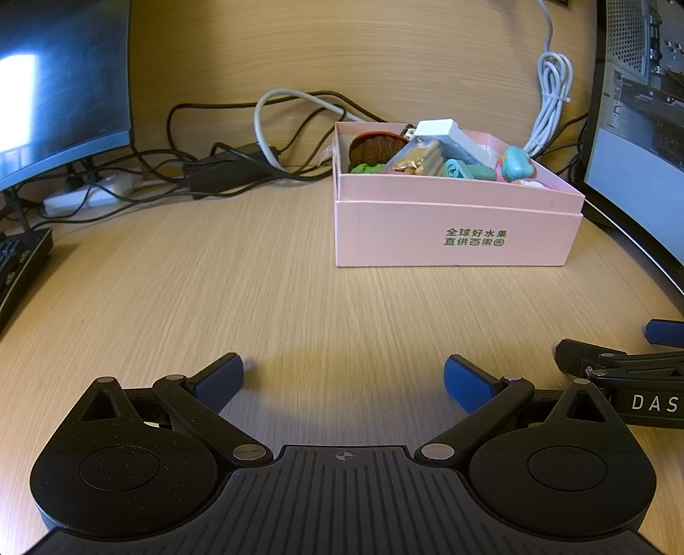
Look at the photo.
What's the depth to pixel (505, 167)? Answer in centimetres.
24.7 centimetres.
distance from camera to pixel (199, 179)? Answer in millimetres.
317 millimetres.
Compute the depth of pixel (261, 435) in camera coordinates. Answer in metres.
0.119 metres.
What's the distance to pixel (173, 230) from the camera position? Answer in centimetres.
26.7 centimetres.
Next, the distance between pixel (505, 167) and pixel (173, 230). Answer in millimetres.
310 millimetres.
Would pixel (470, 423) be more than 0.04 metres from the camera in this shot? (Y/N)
Y.
